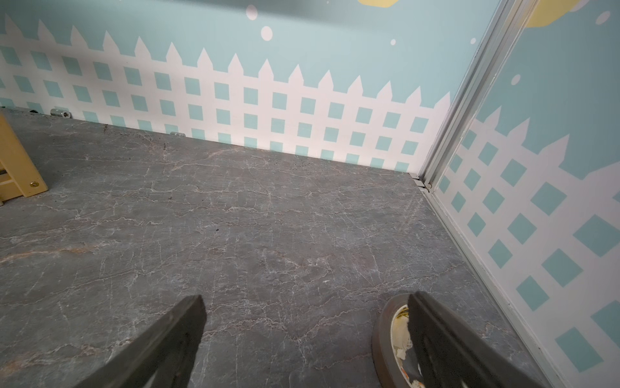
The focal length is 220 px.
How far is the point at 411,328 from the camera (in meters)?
0.103

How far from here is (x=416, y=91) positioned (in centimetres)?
44.0

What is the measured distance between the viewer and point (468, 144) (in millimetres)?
418

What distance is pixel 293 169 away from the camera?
42.4cm

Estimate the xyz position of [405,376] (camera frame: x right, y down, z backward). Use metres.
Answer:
(0.078, 0.137, -0.168)

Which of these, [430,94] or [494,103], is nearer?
[494,103]

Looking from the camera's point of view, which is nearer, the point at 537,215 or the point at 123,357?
the point at 123,357

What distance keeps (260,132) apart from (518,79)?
464 millimetres

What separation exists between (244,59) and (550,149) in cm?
49.4

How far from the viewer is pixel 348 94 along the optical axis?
0.449 meters

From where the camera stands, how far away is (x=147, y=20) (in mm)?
397

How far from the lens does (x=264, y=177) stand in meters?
0.388

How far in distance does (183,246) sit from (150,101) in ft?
1.242

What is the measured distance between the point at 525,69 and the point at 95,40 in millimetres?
746

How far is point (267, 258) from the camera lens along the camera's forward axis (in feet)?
0.840

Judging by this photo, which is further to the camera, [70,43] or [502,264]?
[70,43]

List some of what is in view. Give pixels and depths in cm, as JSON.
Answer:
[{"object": "tape roll", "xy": [389, 335], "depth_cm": 19.0}]

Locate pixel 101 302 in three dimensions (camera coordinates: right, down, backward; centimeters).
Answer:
(-18.2, 9.5, -19.3)
